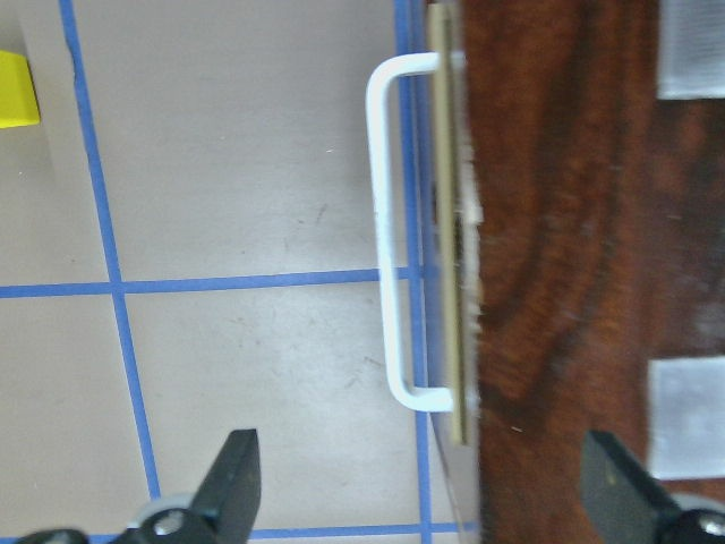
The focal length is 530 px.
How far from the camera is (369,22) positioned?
1.197 feet

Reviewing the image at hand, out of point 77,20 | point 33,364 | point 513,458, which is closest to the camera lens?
point 513,458

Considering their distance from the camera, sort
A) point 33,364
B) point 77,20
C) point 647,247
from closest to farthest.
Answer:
1. point 647,247
2. point 77,20
3. point 33,364

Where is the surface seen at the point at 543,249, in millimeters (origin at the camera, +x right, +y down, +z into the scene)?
(67, -9, 198)

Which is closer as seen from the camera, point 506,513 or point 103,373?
point 506,513

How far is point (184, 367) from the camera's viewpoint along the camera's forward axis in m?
0.429

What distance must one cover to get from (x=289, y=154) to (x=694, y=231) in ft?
0.893

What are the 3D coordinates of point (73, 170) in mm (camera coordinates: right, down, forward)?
(-221, -78, 396)

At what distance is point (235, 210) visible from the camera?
398mm

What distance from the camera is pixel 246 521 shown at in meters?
0.132

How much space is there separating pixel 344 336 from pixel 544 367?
228 mm

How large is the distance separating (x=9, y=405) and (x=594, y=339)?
46.3 cm

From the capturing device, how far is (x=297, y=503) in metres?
0.458

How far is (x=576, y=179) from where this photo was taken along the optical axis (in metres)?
0.191

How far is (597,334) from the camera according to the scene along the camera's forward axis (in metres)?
0.205

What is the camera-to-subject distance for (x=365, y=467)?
1.469 ft

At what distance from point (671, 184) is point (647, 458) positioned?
112 mm

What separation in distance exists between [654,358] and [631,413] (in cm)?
2.5

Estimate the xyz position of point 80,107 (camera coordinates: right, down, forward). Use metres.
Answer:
(-0.209, -0.123, 0.385)

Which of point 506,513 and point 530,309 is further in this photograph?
point 506,513

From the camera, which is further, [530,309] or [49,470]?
[49,470]

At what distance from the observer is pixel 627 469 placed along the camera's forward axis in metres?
0.122

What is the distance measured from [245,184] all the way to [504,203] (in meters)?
0.248
